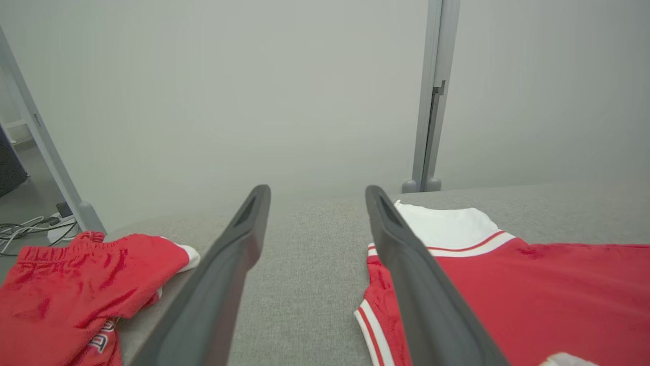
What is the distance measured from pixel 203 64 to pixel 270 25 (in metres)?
0.18

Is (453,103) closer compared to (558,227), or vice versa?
(558,227)

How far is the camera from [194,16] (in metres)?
0.52

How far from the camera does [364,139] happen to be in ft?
2.14

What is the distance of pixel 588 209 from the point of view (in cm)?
32.9

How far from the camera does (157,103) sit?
604 millimetres

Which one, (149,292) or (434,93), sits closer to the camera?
(149,292)

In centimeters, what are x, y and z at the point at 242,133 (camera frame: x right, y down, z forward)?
(-21.0, -10.9, 64.2)

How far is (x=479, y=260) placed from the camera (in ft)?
0.83

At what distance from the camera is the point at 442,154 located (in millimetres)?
681

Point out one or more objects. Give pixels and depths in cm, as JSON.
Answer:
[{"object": "collar", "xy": [373, 321], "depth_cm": 19.8}]

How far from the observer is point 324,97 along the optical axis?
60.4 centimetres

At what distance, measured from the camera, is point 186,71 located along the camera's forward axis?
0.57 meters

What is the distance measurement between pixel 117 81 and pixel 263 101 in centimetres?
35.3

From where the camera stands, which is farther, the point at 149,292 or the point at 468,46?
the point at 468,46

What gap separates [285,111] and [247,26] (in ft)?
0.65

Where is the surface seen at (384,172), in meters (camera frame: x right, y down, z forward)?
(0.168, -0.011, 0.697)

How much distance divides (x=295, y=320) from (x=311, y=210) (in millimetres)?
187
